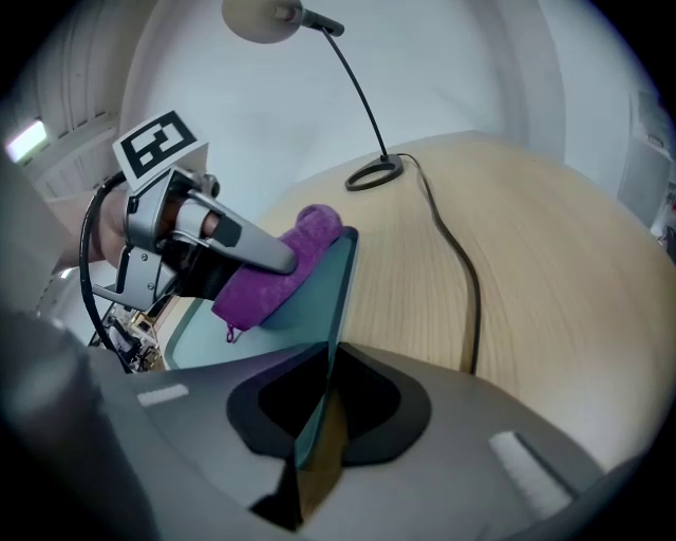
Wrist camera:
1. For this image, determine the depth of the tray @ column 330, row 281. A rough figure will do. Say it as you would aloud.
six inches
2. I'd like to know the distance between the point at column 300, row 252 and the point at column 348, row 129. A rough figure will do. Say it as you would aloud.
thirty-one inches
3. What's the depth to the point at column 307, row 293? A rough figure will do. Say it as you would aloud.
six inches
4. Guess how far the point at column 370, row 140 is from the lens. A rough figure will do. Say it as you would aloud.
twenty-four inches
